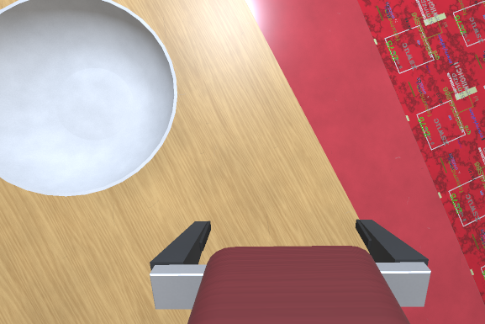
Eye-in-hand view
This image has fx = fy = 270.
- Left of the end effector or right of it, where's the bowl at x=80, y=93?
- left
- Left of the end effector or right of it, where's the point at x=313, y=239?
- right
- Left of the end effector or right of it, where's the point at x=480, y=323?
- right
